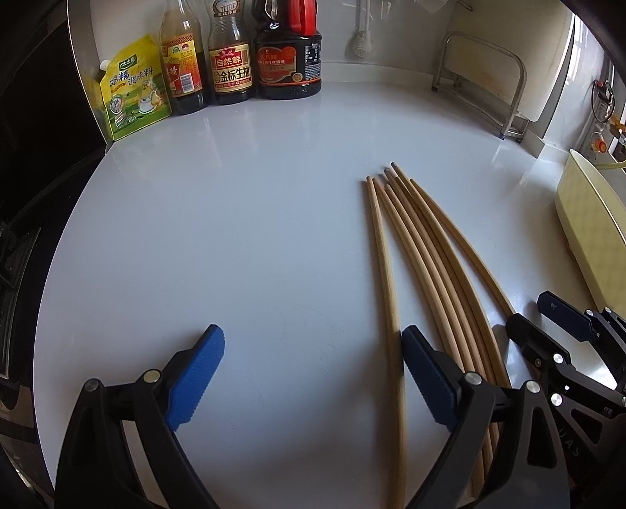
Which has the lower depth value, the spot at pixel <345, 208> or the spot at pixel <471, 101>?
spot at pixel <345, 208>
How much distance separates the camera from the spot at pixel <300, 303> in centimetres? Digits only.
12.9
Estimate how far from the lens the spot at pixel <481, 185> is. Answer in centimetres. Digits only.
19.4
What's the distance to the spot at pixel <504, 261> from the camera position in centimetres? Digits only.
14.4
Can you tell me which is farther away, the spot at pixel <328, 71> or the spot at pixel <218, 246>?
spot at pixel <328, 71>
